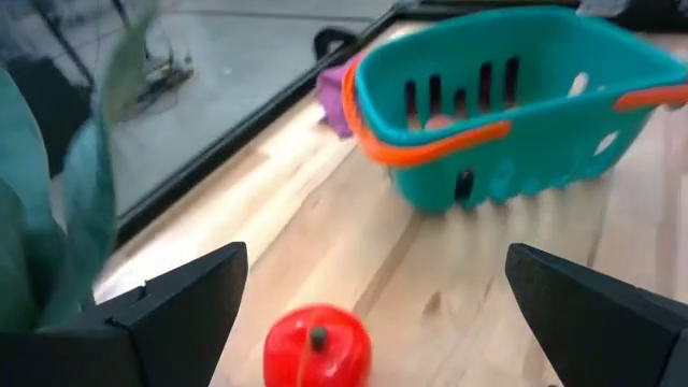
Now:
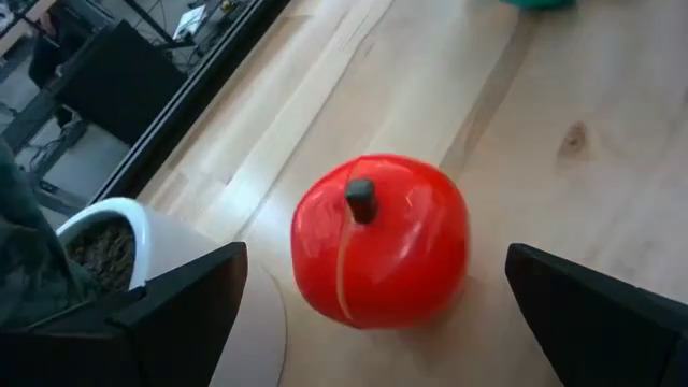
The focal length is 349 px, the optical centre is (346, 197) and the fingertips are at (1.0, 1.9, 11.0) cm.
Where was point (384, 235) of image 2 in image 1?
[327, 360]
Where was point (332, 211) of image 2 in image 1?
[296, 339]
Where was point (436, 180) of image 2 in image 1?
[359, 327]
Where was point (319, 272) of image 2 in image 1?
[286, 374]
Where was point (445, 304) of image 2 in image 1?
out of view
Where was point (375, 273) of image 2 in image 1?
[319, 381]
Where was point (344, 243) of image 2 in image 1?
[302, 360]
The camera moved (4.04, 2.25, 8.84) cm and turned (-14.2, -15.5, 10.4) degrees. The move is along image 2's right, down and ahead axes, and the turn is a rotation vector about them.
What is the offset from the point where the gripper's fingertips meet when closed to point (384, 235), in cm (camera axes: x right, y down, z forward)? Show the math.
Match in image 1: (327, 360)
Lens distortion: small
With the camera's turn undone = (327, 360) rotated by (14.2, 15.5, -10.4) degrees = (441, 259)
Shift in x = 441 − 384 = 57 px
Pixels from centre = 441 − 346 = 95 px
Depth = (focal length × move right − pixels from centre × move ahead) / shift = (349 × 4.04 − 95 × 8.84) / 57 = (1409.96 − 839.8) / 57 = 570.16 / 57 = 10.0 cm
Right of the camera = (x − centre x) × depth / focal length = (384 − 346) × 10.0 / 349 = 1.1 cm
Down from the camera = (y − centre y) × depth / focal length = (235 − 197) × 10.0 / 349 = 1.1 cm
From the fingertips = (right, down, depth) − fingertips = (1.1, 1.1, 10.0) − (1.0, 1.9, 11.0) = (0.1, -0.8, -1.0) cm
Would the fingertips close on that exact spot? maybe
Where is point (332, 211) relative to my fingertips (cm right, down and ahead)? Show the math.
Match in image 1: (296, 339)
Lens distortion: small
With the camera's turn undone = (296, 339) rotated by (14.2, 15.5, -10.4) degrees = (409, 244)
Shift in x = 409 − 332 = 77 px
Pixels from centre = 409 − 346 = 63 px
Depth = (focal length × move right − pixels from centre × move ahead) / shift = (349 × 4.04 − 63 × 8.84) / 77 = (1409.96 − 556.92) / 77 = 853.04 / 77 = 11.1 cm
Right of the camera = (x − centre x) × depth / focal length = (332 − 346) × 11.1 / 349 = -0.4 cm
Down from the camera = (y − centre y) × depth / focal length = (211 − 197) × 11.1 / 349 = 0.4 cm
From the fingertips = (right, down, depth) − fingertips = (-0.4, 0.4, 11.1) − (1.0, 1.9, 11.0) = (-1.4, -1.5, 0.1) cm
Would the fingertips close on that exact spot? maybe
